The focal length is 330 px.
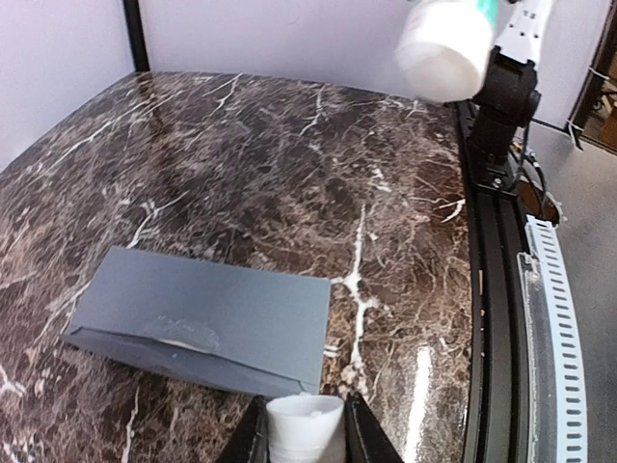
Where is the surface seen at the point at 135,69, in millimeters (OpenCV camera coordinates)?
(-424, -418, 708)

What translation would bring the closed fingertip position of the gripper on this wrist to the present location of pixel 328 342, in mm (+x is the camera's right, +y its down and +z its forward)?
(19, 30, 151)

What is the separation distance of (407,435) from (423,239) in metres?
0.188

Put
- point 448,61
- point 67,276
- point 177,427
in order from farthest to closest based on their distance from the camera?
point 67,276 → point 177,427 → point 448,61

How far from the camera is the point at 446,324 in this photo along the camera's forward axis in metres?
0.253

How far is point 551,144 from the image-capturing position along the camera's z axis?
0.477 m

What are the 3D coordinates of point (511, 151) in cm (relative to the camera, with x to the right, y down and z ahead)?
(31.4, -12.0, 41.4)

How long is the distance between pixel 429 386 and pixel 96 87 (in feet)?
2.661

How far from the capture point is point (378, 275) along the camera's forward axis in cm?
28.7

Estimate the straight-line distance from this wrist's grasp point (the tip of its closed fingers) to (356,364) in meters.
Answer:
0.151

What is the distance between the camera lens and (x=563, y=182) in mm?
395

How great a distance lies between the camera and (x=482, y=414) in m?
0.204

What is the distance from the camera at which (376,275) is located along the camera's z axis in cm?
28.7

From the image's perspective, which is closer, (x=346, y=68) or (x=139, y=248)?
(x=139, y=248)

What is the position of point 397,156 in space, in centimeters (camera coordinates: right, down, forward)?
(12.7, -9.9, 41.2)

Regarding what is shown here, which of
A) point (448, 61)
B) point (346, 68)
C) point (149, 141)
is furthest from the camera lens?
point (346, 68)

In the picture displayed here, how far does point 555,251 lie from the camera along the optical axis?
304 millimetres

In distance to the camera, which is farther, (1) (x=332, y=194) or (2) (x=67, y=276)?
(1) (x=332, y=194)

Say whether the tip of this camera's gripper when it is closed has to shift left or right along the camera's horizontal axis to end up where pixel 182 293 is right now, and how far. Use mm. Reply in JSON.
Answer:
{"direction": "left", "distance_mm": 102}

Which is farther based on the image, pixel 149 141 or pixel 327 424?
pixel 149 141

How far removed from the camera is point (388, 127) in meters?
0.463

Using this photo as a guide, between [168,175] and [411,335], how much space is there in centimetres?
32.1

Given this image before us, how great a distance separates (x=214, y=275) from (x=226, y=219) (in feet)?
0.232

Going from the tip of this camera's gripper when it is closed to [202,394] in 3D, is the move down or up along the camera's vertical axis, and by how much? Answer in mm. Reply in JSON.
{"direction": "down", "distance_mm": 62}

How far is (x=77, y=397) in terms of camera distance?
0.197 metres

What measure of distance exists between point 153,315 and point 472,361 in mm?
262

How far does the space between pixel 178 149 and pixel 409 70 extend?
1.337ft
